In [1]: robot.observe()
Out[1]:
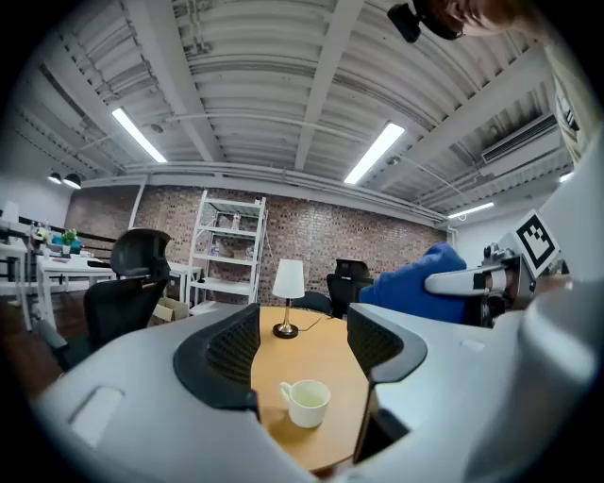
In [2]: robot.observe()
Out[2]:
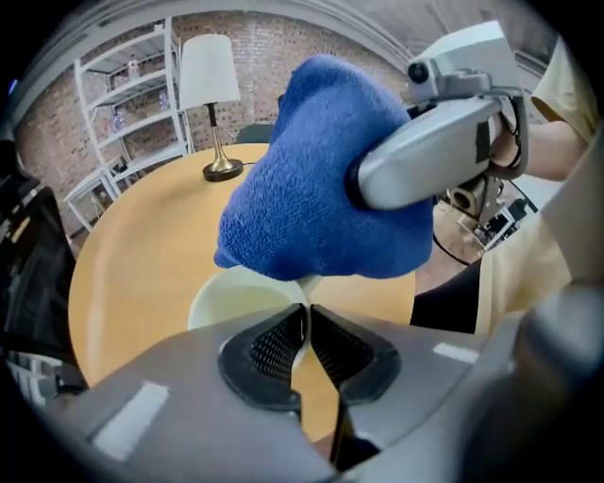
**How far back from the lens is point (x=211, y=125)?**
Roughly 0.3 m.

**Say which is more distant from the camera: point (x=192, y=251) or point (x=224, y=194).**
Point (x=224, y=194).

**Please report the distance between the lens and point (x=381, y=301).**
Roughly 0.2 m.

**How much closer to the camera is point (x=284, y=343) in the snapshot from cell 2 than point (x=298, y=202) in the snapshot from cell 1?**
2.8 m.

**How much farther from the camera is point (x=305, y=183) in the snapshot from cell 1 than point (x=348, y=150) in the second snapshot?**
2.5 m.

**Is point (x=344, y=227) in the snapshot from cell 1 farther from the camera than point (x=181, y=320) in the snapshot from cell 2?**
Yep.

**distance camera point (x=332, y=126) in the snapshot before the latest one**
Roughly 1.7 m.

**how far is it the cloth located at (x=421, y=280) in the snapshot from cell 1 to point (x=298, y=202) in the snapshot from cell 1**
Roughly 2.8 m.

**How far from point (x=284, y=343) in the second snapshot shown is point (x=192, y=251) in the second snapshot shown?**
Roughly 0.2 m.

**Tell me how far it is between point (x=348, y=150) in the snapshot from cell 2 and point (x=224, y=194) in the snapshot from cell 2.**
Roughly 0.4 m.

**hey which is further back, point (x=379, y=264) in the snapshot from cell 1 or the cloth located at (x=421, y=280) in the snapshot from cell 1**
Point (x=379, y=264) in the snapshot from cell 1.

